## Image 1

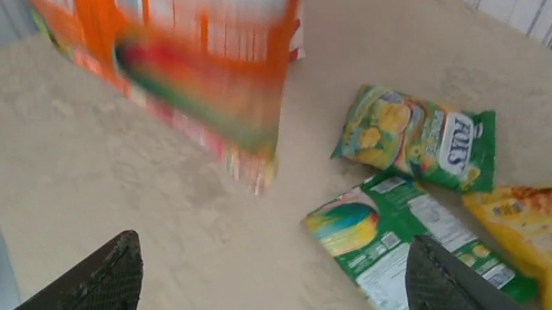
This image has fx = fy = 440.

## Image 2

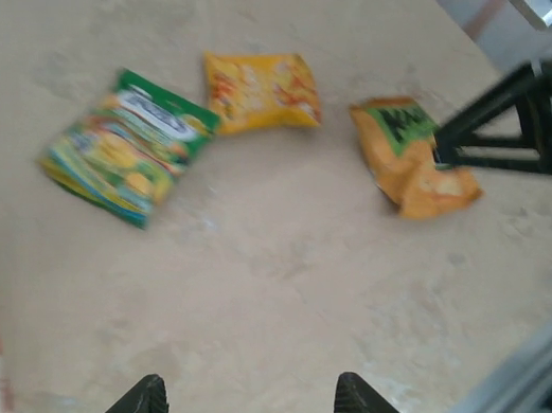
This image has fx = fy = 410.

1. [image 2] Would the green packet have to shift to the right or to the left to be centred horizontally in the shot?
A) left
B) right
B
